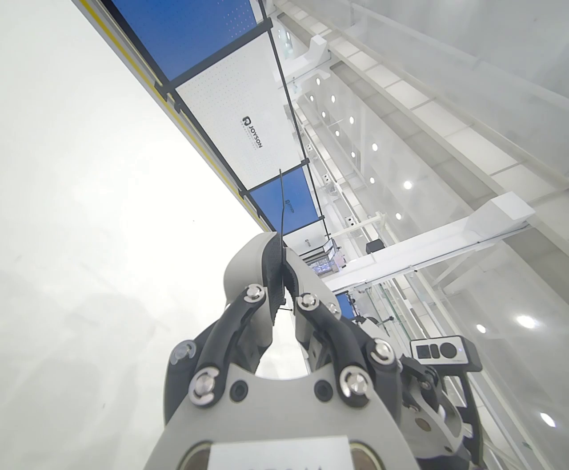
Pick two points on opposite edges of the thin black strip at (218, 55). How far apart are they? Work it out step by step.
True size ≈ 96.1 cm
Edge pixels: (169, 88), (272, 21)
Apparent size = √((272 - 169)² + (88 - 21)²) = 123 px
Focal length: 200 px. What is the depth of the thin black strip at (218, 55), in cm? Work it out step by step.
Distance from the camera = focal length · true size / apparent size = 200 · 96.1 / 123 = 156.3 cm
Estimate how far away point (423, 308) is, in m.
5.166
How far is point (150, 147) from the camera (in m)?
0.277
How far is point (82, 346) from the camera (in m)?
0.126
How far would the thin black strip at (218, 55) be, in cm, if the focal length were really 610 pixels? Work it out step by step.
Distance from the camera = focal length · true size / apparent size = 610 · 96.1 / 123 = 476.6 cm
